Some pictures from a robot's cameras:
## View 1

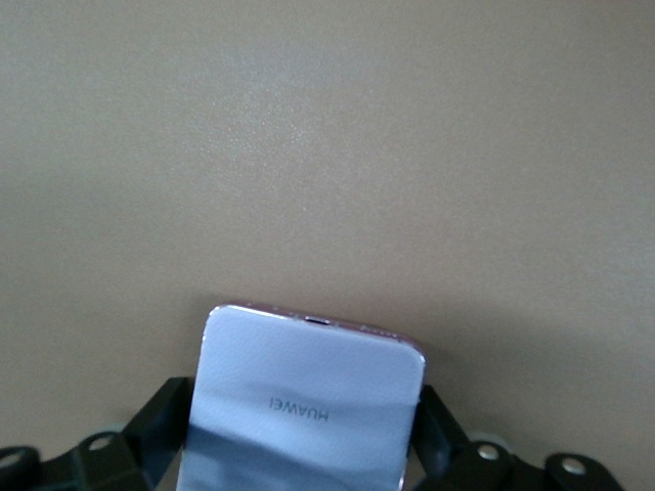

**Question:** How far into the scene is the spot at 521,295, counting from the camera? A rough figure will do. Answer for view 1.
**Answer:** 14 centimetres

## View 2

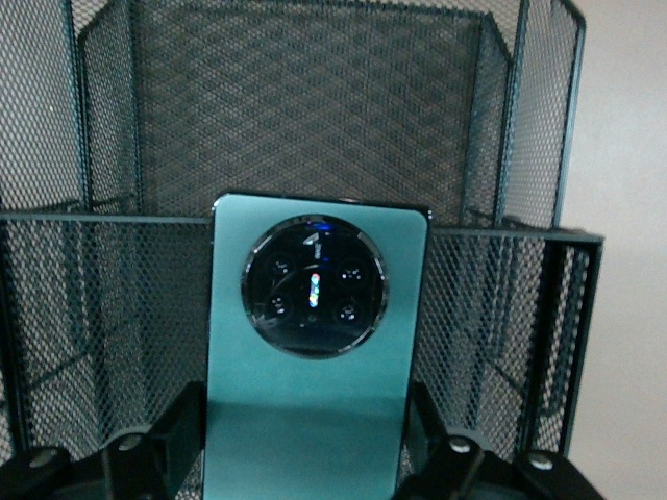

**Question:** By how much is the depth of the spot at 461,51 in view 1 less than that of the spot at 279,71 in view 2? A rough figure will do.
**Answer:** 13 centimetres

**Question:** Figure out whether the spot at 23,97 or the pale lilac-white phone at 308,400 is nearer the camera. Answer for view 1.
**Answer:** the pale lilac-white phone at 308,400

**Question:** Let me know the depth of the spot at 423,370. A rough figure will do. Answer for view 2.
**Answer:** 32 centimetres

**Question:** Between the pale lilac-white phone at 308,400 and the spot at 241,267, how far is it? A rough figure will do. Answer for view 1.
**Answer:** 5 centimetres

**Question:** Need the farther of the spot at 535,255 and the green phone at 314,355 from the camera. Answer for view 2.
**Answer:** the spot at 535,255

